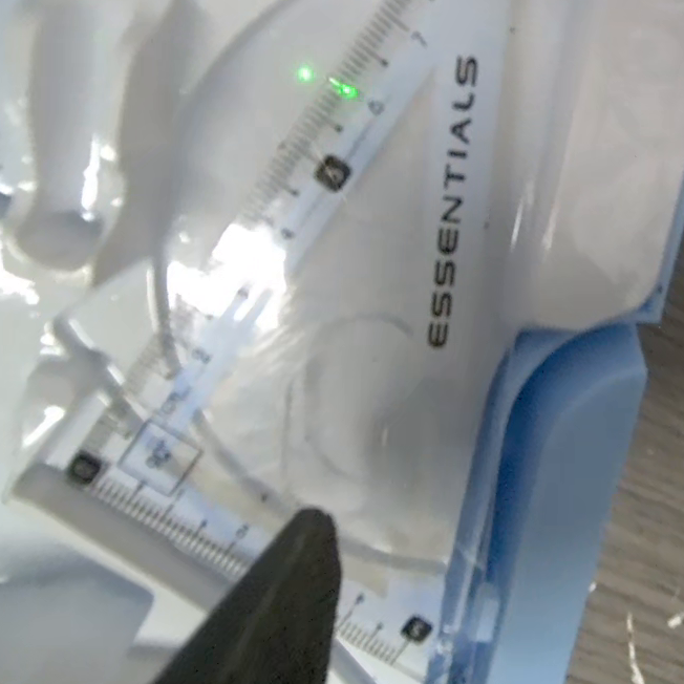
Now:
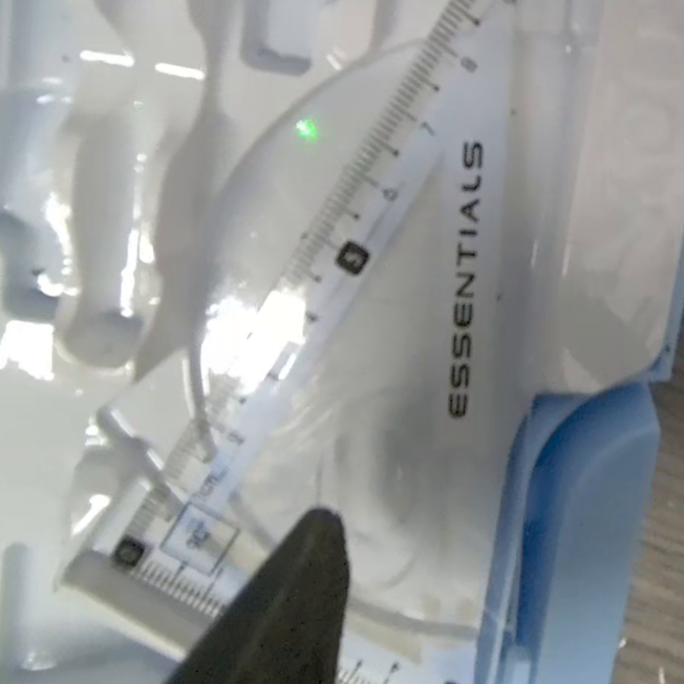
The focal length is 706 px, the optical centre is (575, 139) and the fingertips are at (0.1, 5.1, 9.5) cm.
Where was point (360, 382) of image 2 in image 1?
[335, 305]
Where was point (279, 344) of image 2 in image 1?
[251, 260]
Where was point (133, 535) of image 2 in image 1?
[89, 451]
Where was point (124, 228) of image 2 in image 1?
[85, 123]
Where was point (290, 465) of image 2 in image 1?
[258, 387]
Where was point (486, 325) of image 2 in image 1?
[471, 253]
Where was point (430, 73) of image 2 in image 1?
out of view
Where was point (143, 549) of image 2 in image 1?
[99, 465]
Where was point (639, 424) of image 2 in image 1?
[625, 366]
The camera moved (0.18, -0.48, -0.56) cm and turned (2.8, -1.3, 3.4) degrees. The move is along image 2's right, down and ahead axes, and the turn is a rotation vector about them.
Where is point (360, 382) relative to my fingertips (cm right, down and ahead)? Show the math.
Match in image 1: (335, 305)
Lens distortion: small, but non-square pixels can throw off triangulation
Depth ≈ 9.6 cm
Right of the camera ≈ -2.9 cm
Down from the camera ≈ 3.1 cm
Offset = (right, down, depth) - fingertips = (-2.9, 3.1, 9.6) - (0.1, 5.1, 9.5) = (-3.0, -2.0, 0.1) cm
Between the fingers? maybe
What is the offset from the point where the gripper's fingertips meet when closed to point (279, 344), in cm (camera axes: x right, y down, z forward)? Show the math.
Match in image 1: (251, 260)
Lens distortion: small, but non-square pixels can throw off triangulation
Depth ≈ 9.5 cm
Right of the camera ≈ -4.0 cm
Down from the camera ≈ 2.6 cm
Offset = (right, down, depth) - fingertips = (-4.0, 2.6, 9.5) - (0.1, 5.1, 9.5) = (-4.1, -2.5, 0.0) cm
Between the fingers? no
